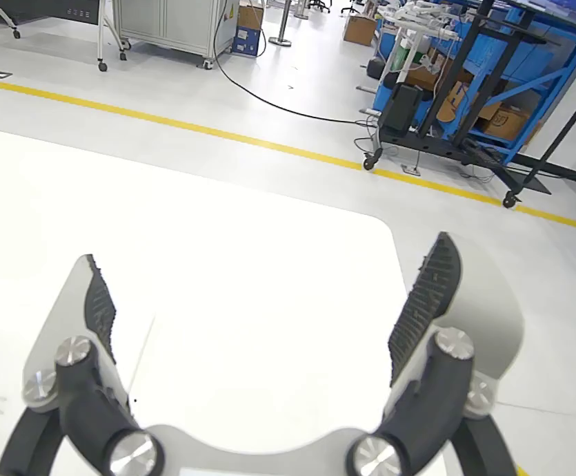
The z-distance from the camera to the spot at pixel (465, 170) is 256 cm.
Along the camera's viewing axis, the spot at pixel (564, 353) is 147 cm out.
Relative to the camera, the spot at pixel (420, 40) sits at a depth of 249 cm.
